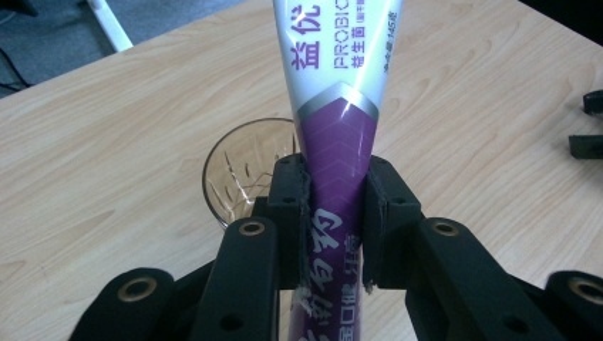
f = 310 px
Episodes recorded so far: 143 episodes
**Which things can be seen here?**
A purple and white tube, a clear brownish glass, black gripper fingers and a wood-grain table are in view.

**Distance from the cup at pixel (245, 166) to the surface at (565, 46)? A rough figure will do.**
17 inches

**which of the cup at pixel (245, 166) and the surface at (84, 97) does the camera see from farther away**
The surface at (84, 97)

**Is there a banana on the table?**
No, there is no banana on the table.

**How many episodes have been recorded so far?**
So far, 143 episodes have been recorded.

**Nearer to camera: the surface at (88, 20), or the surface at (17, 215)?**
The surface at (17, 215)

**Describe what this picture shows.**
A black gripper holds a purple and white tube with Chinese writing on it above a wood-grain table, with a see-through glass behind it.

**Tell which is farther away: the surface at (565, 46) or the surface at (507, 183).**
The surface at (565, 46)

